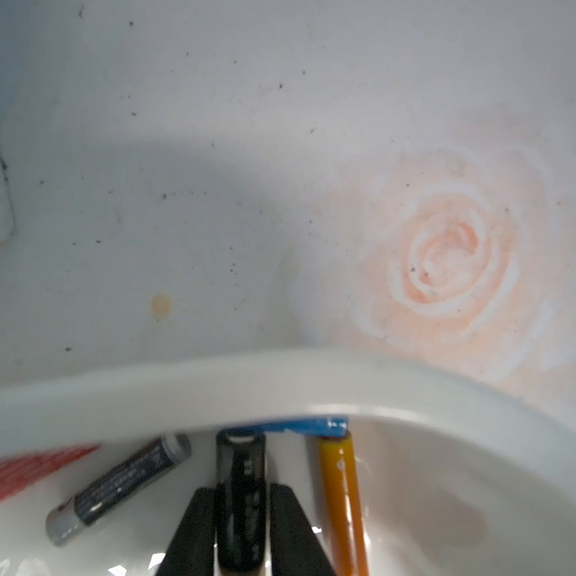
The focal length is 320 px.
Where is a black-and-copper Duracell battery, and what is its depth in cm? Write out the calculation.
Position in the image: (241, 445)
Endpoints: (216, 501), (266, 501)
Size in pixels = 266 - 216 = 50 px
True size ≈ 1.3 cm
Depth = focal length * true size / size in pixels = 320 * 1.3 / 50 = 8.3 cm
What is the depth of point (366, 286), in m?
0.092
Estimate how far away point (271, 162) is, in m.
0.089
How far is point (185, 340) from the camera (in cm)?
9.0
